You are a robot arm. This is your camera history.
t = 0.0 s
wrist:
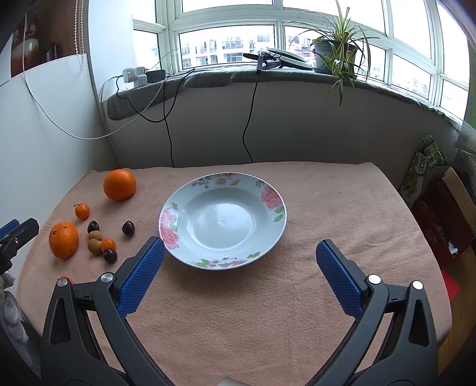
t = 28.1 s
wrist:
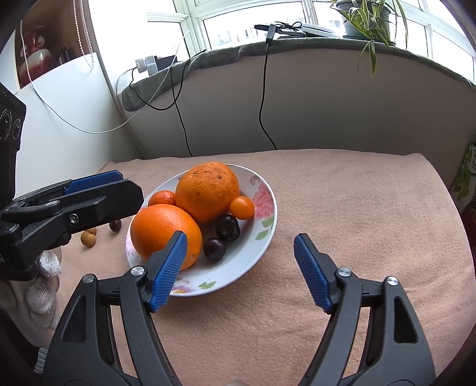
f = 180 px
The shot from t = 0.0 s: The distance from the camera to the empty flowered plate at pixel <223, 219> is 0.272 meters.
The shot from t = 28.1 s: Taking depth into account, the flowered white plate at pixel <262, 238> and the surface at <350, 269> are 0.089 meters apart.
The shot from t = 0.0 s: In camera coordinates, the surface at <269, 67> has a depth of 0.451 meters.
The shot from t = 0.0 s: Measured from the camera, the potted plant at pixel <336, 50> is 0.292 meters away.
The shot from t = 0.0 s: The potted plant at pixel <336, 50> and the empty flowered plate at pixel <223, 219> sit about 0.448 meters from each other.
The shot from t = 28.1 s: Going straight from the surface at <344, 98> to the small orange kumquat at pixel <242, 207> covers 0.332 meters.
